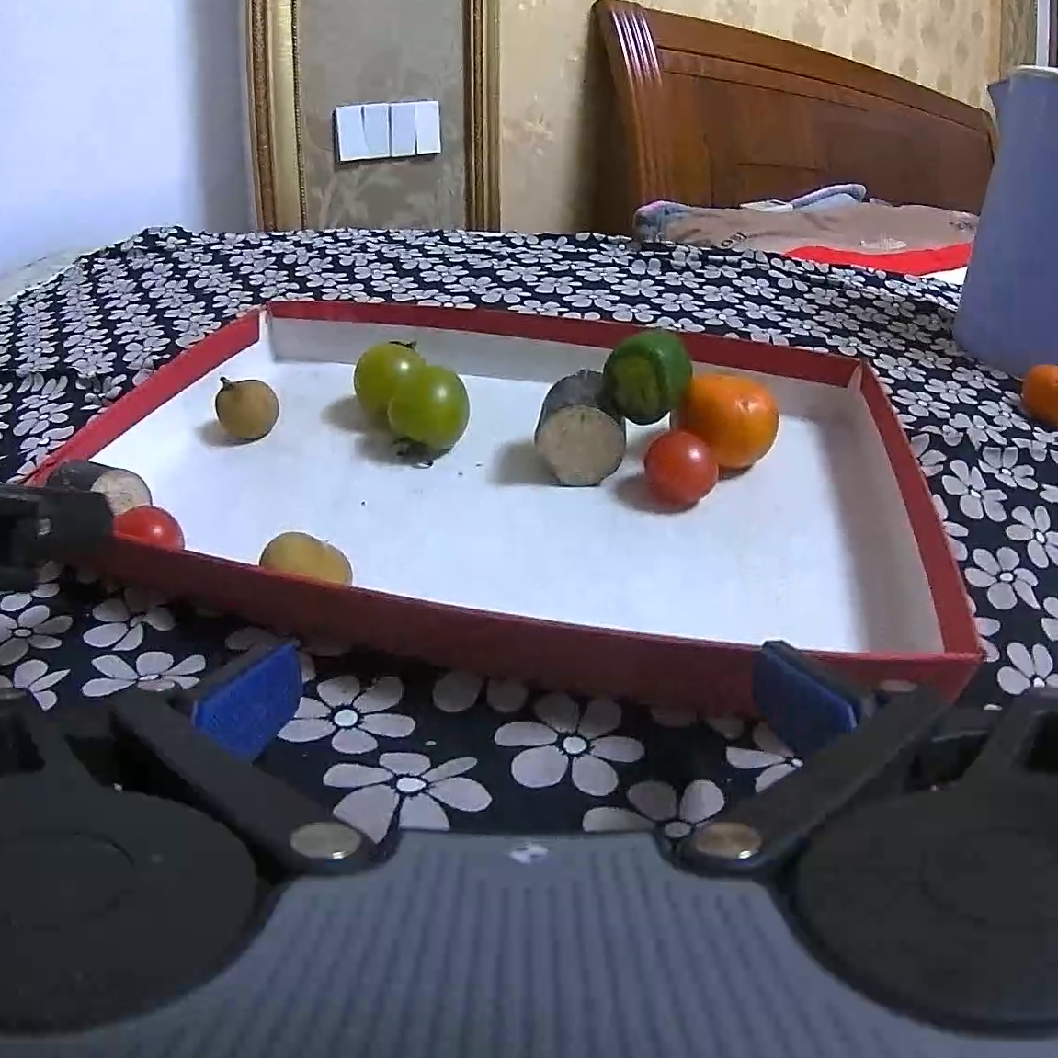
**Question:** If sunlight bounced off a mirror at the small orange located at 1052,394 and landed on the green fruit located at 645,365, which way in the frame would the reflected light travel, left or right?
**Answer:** left

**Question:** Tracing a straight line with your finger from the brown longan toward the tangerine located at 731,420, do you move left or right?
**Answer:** right

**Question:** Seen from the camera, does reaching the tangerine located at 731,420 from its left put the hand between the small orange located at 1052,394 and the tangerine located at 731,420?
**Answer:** no

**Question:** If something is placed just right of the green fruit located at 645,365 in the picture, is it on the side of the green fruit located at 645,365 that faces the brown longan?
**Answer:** no

